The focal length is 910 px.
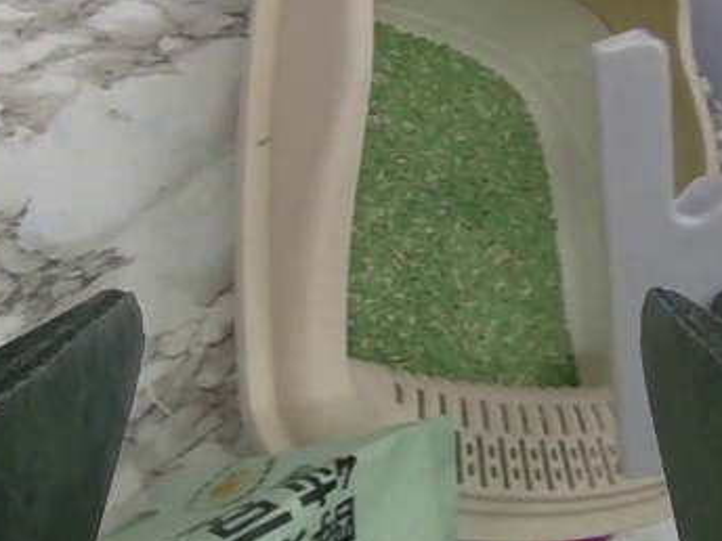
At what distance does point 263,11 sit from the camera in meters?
0.47

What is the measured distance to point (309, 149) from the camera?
1.360ft

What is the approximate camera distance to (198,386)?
1.569 ft

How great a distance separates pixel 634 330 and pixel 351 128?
0.18 meters

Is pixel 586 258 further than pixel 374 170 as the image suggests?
Yes

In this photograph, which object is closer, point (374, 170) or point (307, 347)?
point (307, 347)

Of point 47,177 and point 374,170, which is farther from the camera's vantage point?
point 374,170

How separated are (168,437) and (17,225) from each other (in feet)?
0.42

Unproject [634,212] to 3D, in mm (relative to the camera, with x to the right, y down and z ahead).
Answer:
(75, -16, 244)

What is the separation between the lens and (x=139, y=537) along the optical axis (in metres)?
0.31

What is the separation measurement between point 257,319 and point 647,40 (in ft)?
0.78

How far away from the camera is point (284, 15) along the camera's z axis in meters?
0.46

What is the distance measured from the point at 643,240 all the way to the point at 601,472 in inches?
9.69

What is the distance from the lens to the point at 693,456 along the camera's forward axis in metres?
0.12

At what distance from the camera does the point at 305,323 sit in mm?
403

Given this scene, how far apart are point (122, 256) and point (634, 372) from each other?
0.971 ft

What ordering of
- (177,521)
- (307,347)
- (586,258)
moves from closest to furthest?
1. (177,521)
2. (307,347)
3. (586,258)

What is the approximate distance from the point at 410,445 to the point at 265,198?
0.483ft

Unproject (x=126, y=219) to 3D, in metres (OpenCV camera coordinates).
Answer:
(-0.122, -0.028, 0.488)

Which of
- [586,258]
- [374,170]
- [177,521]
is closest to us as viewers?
[177,521]

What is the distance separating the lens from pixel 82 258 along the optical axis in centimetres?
47.2

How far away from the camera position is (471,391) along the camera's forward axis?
1.501ft

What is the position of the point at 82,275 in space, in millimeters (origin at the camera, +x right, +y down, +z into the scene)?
(-138, 1, 469)
